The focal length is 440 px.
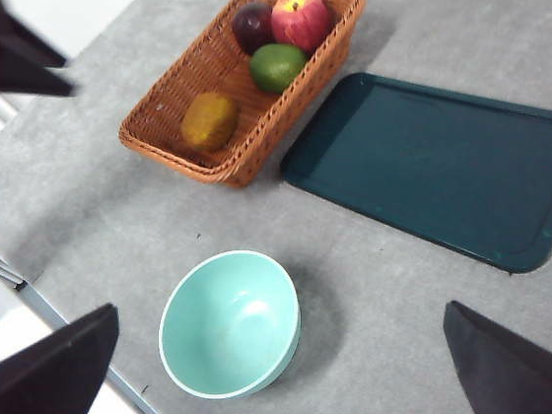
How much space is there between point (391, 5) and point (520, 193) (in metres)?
0.326

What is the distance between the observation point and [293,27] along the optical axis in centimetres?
50.9

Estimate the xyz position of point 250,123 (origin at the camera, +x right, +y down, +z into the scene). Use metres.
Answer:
(-0.030, -0.101, 0.541)

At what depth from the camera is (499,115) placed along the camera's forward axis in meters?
0.430

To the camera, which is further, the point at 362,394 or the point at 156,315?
the point at 156,315

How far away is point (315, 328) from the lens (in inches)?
15.16

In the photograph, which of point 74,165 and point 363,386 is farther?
point 74,165

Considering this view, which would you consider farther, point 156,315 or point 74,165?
point 74,165

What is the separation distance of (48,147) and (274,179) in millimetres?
392

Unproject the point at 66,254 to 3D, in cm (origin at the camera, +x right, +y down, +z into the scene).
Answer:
(-25.1, 5.8, 53.9)

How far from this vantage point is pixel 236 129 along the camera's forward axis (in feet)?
1.787

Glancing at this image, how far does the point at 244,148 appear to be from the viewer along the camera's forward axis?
0.443 m

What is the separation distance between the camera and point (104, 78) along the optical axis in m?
0.727

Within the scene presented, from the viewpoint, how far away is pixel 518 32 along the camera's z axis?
0.482m

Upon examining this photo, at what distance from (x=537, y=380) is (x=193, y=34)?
0.715 meters

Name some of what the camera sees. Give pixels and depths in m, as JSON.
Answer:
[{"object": "green fruit", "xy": [275, 65], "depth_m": 0.500}, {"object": "bowl", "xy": [231, 323], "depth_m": 0.409}, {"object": "wicker basket", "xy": [156, 133], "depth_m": 0.560}, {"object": "dark tray", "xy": [441, 167], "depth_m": 0.422}, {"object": "desk", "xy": [77, 212], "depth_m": 0.574}, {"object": "yellow-brown fruit", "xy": [209, 121], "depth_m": 0.495}]

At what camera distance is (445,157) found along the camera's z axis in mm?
426

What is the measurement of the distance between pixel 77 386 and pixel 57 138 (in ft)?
2.166
